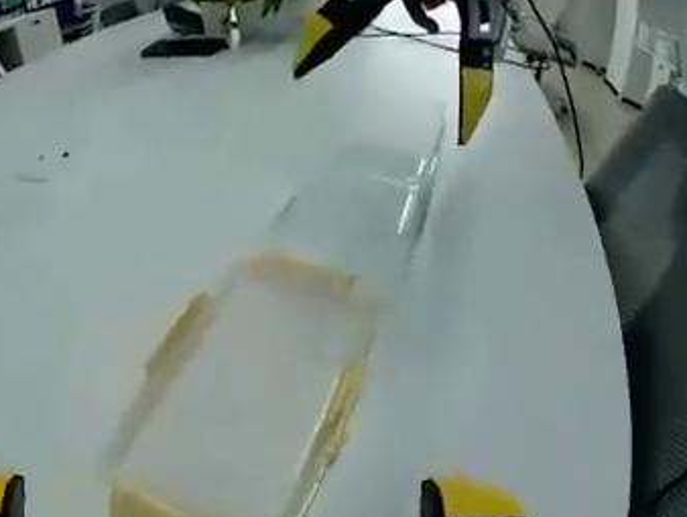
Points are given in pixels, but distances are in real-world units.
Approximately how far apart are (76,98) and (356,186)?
0.498 m

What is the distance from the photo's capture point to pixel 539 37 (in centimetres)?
250.2

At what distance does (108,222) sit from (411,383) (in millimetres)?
273

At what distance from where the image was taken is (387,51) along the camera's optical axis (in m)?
0.779

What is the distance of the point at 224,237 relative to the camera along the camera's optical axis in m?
0.322

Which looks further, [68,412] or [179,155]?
[179,155]

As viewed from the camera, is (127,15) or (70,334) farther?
(127,15)

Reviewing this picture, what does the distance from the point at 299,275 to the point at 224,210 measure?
98 mm

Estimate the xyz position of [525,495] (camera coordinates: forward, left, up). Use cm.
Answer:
(19.6, -10.9, -12.2)

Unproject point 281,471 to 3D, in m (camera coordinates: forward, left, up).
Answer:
(0.195, 0.026, -0.105)

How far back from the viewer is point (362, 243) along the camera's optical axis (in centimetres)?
33.1

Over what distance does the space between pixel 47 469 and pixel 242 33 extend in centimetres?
85.4

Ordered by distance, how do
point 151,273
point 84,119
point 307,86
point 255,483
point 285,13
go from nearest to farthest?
point 255,483
point 151,273
point 84,119
point 307,86
point 285,13

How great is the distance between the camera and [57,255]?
290 millimetres

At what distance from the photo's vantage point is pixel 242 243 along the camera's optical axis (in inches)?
12.49

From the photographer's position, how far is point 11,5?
266.9 centimetres

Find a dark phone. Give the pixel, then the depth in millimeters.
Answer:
(185, 19), 811 millimeters

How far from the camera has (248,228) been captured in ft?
1.086
